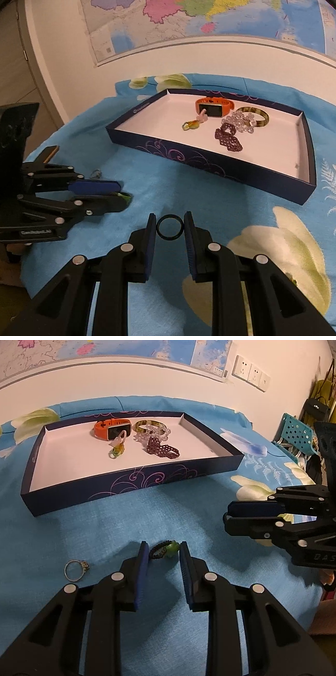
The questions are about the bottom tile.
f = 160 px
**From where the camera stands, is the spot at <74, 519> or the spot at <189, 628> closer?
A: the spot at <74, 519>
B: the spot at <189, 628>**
B

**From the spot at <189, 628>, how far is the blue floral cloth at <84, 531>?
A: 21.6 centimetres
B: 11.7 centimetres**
B

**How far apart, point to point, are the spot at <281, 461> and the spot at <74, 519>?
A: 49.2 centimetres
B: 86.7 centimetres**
A

